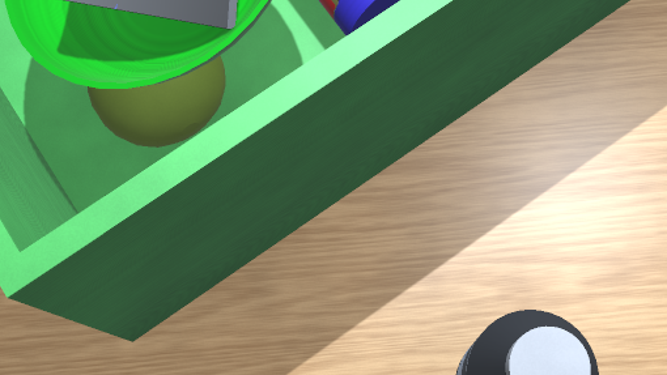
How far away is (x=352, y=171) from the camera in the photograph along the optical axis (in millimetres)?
488

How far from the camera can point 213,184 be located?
14.84 inches

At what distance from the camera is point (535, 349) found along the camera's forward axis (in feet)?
1.16

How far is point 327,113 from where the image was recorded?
1.269 feet

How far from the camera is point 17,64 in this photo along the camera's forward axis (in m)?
0.55

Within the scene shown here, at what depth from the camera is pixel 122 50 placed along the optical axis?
0.46 metres

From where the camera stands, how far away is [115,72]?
44.4 centimetres

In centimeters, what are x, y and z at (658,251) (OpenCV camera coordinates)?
(17.4, 3.4, 50.3)

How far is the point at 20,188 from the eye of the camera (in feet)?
1.38

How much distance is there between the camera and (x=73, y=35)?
462mm
